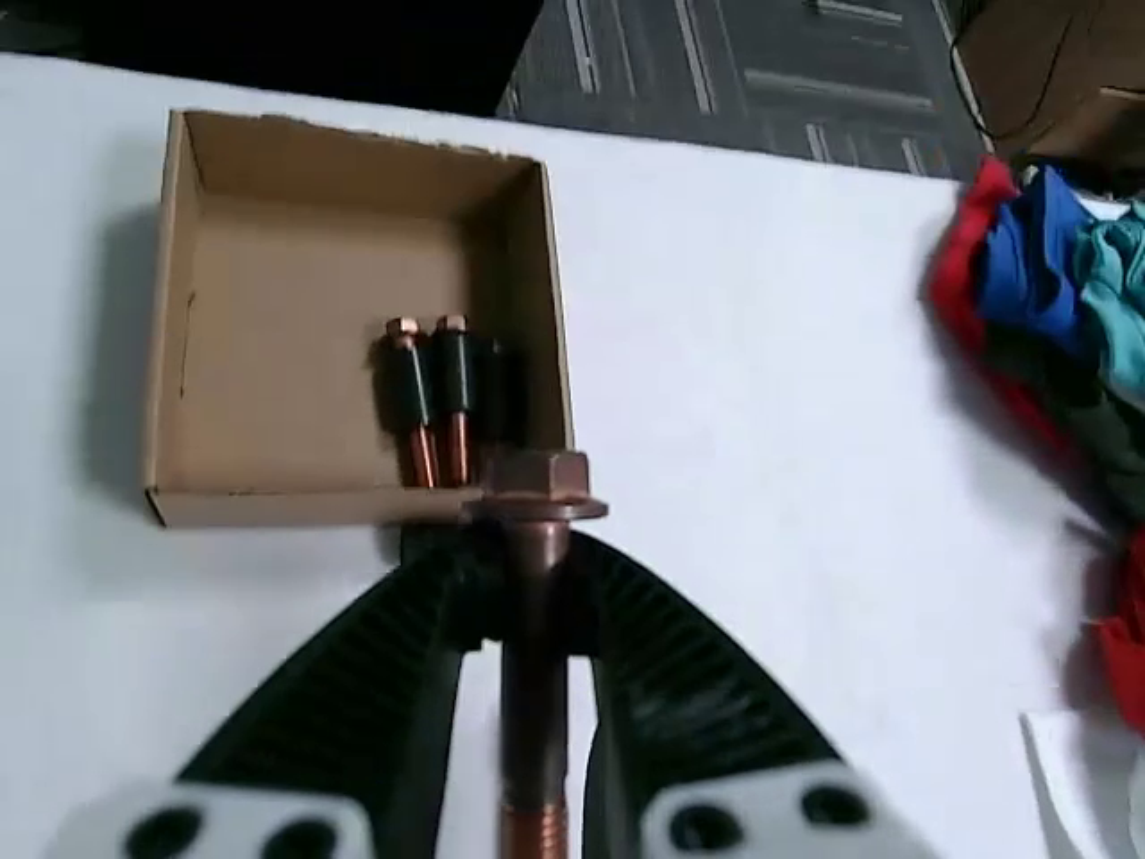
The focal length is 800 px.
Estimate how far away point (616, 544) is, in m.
0.37
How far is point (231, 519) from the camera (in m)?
0.31
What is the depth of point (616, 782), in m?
0.09
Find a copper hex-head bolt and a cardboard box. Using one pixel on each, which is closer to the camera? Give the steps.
Copper hex-head bolt: at (534, 487), depth ≈ 12.6 cm
Cardboard box: at (308, 233), depth ≈ 37.9 cm
Comparison: 12.6 < 37.9
Answer: copper hex-head bolt
